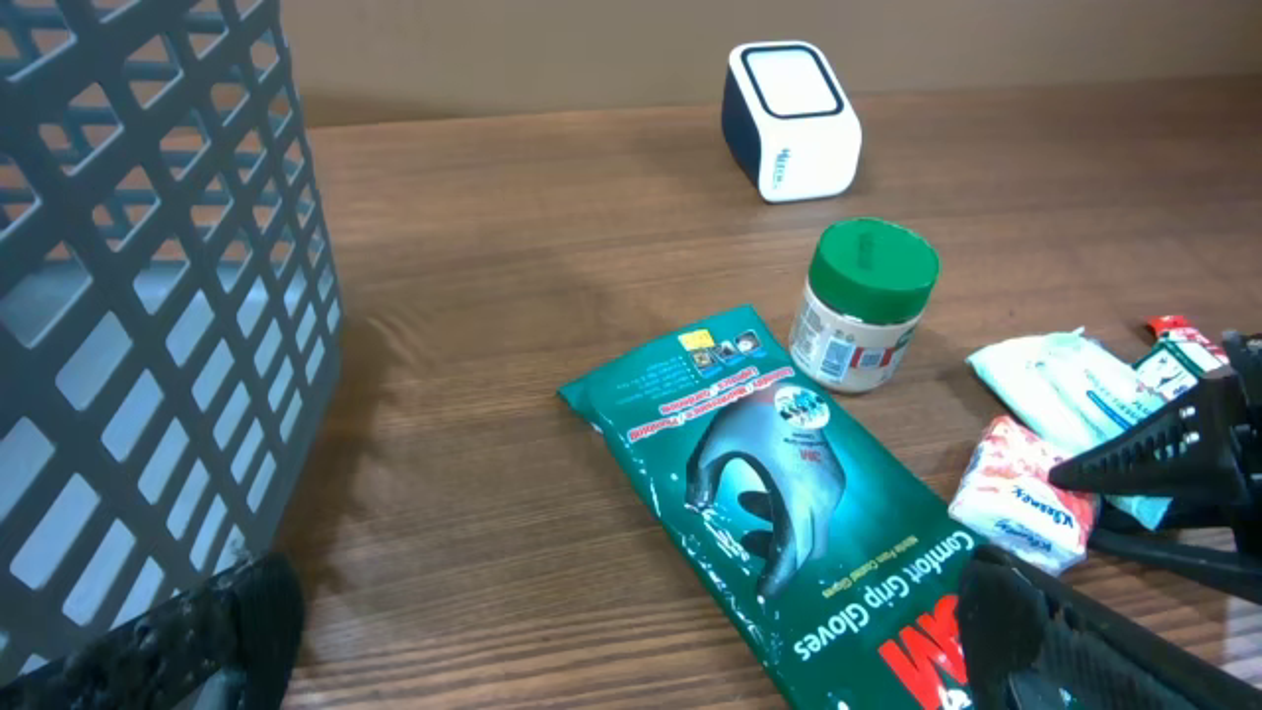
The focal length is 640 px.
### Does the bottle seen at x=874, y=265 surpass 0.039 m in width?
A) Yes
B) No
A

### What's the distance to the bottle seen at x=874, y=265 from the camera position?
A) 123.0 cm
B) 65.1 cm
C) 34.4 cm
C

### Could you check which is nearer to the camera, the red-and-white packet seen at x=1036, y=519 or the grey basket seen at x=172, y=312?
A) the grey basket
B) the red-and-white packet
A

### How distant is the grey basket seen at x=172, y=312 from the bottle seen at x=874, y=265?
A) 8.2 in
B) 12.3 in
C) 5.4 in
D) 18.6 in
B

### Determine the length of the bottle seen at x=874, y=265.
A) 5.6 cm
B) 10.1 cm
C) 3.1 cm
B

